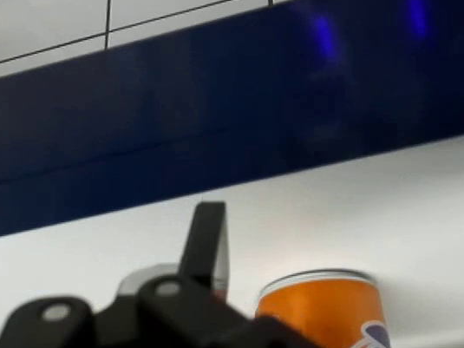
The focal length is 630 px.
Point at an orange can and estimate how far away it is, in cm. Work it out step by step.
Pixel: (324, 311)
Opposite edges: (280, 278), (389, 336)
Size in the image = √((389 − 280)² + (336 − 278)²) = 123 px
Actual size ≈ 5.2 cm
Depth = focal length × actual size ÷ size in the image = 630 × 5.2 ÷ 123 = 26.6 cm
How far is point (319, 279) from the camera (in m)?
0.26
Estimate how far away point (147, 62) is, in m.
0.23
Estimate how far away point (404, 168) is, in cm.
19.9
